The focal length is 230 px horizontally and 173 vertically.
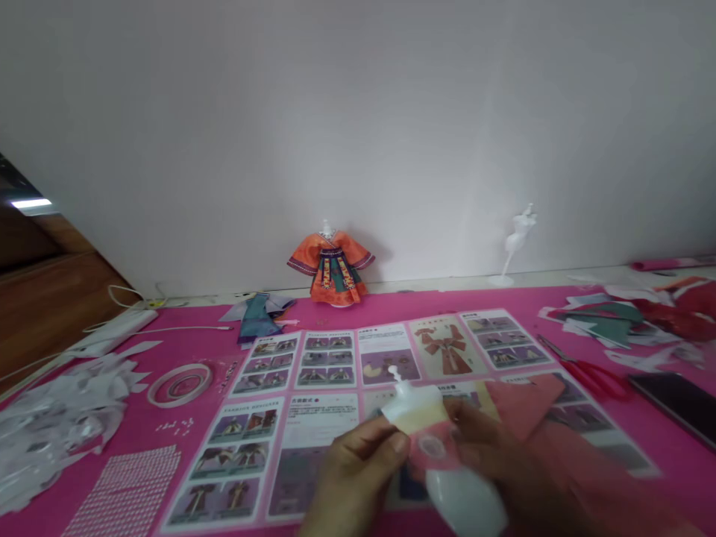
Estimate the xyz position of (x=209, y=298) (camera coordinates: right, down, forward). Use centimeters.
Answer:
(-40.7, 11.0, 65.8)

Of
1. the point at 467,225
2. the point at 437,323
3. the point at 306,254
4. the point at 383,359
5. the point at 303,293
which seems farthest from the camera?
the point at 303,293

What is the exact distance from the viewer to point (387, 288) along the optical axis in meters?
0.639

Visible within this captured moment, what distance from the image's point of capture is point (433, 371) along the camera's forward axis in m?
0.362

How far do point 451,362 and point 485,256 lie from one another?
1.242ft

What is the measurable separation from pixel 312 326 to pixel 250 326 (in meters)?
0.128

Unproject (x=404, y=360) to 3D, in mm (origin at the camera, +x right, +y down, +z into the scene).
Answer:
(80, 208, 391)

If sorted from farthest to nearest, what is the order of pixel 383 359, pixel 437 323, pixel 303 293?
pixel 303 293
pixel 437 323
pixel 383 359

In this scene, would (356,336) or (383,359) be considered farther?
(356,336)

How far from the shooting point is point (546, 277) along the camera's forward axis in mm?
620

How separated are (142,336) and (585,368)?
32.97 inches

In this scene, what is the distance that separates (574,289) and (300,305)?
668 mm

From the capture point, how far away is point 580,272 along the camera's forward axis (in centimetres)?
63.0

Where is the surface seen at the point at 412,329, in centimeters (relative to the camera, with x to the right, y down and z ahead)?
(10.6, 15.7, 44.6)

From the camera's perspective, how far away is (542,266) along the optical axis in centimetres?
63.9

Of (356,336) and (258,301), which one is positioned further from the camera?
(258,301)

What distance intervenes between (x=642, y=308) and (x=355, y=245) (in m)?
0.562

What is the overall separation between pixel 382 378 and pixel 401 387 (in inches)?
7.23

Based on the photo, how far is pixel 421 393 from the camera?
19.7 cm

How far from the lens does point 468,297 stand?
22.17 inches

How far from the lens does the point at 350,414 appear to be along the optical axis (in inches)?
12.38

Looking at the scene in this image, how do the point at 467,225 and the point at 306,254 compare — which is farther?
the point at 467,225

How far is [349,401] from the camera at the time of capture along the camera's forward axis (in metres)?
0.331
